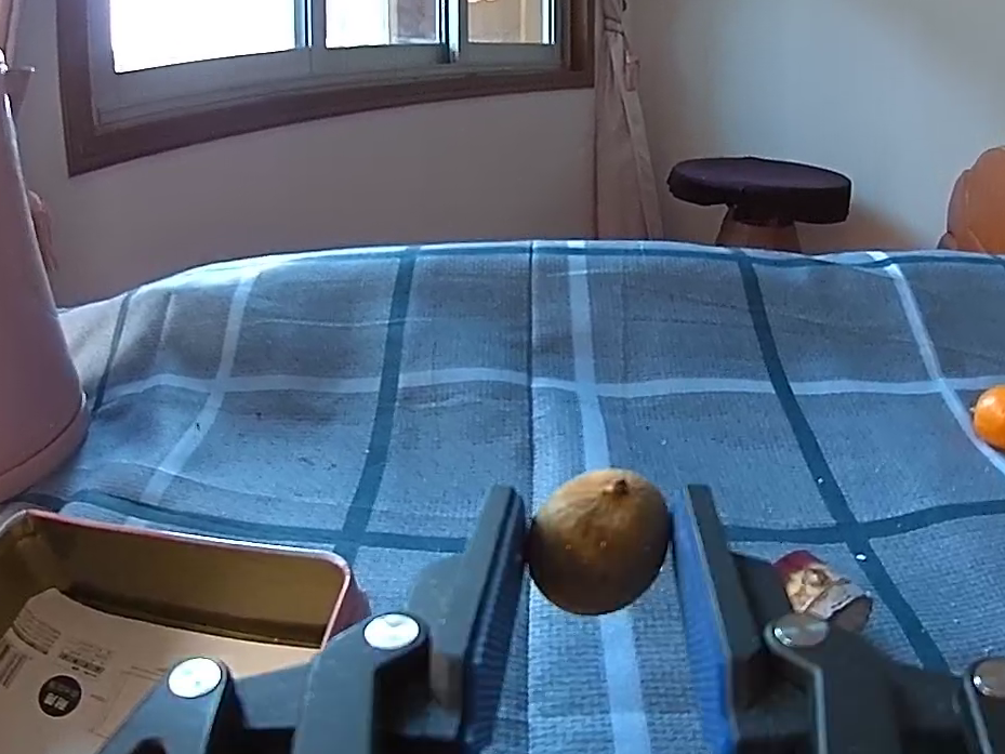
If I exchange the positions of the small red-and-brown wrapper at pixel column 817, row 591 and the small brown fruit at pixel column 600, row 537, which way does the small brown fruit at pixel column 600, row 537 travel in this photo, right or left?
right

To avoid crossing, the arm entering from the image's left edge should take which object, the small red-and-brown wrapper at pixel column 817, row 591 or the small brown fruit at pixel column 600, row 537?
the small brown fruit

